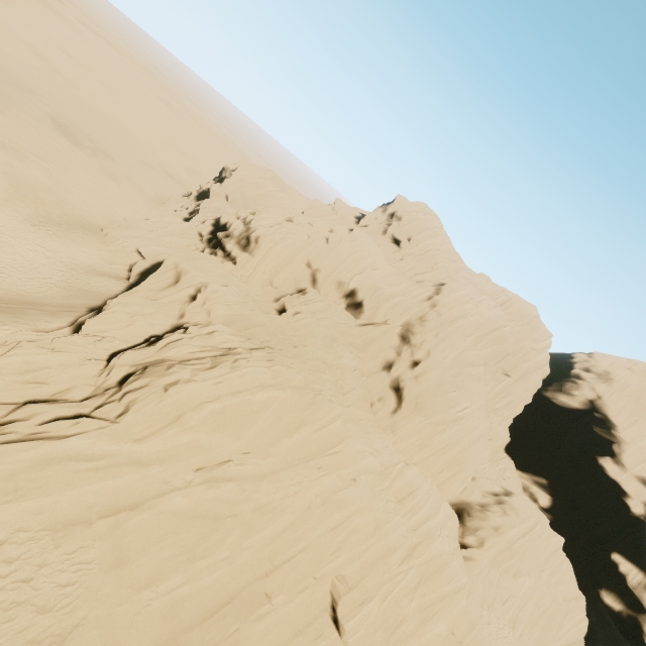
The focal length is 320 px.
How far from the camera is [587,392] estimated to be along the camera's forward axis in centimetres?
3594

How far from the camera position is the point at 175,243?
127 ft

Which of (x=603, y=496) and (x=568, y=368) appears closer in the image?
(x=603, y=496)

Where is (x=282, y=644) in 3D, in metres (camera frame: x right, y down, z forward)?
(-1.94, 15.23, 15.30)

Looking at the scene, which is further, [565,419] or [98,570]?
[565,419]

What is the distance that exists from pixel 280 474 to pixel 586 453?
36.3 meters

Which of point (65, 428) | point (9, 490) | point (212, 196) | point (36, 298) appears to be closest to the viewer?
point (9, 490)

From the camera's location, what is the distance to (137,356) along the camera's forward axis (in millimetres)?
16438

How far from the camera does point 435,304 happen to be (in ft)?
102

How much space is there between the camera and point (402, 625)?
54.3 ft

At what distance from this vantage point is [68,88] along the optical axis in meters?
70.6

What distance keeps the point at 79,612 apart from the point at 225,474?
565 cm

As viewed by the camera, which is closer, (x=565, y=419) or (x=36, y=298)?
(x=36, y=298)

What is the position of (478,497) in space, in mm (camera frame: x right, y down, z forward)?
(14152, 15801, 29312)

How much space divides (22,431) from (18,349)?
19.5 ft

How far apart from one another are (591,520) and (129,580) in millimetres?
41854

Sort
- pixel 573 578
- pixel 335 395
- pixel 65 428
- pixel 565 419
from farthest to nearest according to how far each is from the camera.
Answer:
pixel 565 419 → pixel 573 578 → pixel 335 395 → pixel 65 428

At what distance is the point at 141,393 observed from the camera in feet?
43.4

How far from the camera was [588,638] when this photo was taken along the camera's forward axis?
92.4 ft

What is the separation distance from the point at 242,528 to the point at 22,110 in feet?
186

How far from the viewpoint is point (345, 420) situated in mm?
20250

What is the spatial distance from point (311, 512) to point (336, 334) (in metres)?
14.5

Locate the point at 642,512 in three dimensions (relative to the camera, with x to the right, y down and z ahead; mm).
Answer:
(30321, 17963, 30656)
